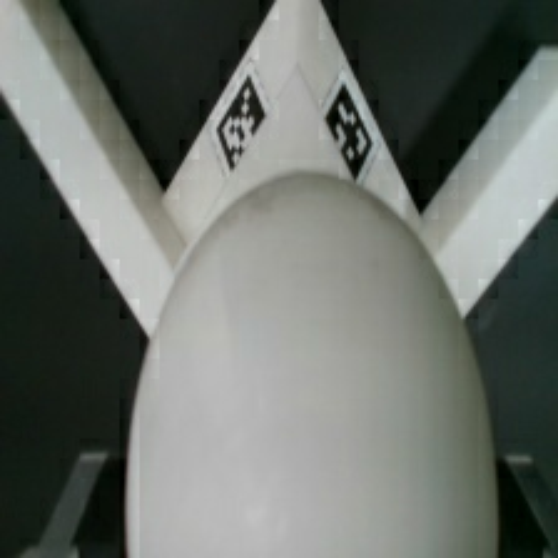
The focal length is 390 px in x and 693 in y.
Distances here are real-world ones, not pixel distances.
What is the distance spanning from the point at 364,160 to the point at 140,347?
0.409 ft

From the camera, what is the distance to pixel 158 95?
0.182 m

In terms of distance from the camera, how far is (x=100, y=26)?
6.97 inches

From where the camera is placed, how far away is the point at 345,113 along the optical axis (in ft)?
0.551

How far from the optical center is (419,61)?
0.581 ft

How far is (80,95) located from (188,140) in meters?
0.045

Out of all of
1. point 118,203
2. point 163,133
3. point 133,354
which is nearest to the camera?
point 118,203

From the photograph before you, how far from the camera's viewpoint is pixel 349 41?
176 millimetres

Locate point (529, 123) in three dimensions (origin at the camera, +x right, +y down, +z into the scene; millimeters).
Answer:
(96, -33, 154)

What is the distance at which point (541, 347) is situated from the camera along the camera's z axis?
200 millimetres

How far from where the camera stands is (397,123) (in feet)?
0.597

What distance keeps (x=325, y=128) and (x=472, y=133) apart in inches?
3.77

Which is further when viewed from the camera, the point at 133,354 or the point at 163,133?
the point at 133,354

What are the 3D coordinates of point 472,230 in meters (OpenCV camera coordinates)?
(0.076, -0.010, 0.160)

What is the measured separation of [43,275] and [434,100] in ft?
0.641

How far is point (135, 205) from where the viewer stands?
0.537 feet

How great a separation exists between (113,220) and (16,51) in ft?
0.165

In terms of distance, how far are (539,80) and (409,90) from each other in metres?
0.051

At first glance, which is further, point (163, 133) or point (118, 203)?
point (163, 133)

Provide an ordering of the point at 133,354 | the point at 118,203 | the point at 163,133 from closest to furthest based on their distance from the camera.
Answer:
the point at 118,203
the point at 163,133
the point at 133,354

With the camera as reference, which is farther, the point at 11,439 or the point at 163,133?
the point at 11,439

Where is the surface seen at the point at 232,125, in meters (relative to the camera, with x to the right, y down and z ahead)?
(-0.022, -0.036, 0.170)

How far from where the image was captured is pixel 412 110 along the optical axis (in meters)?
0.181
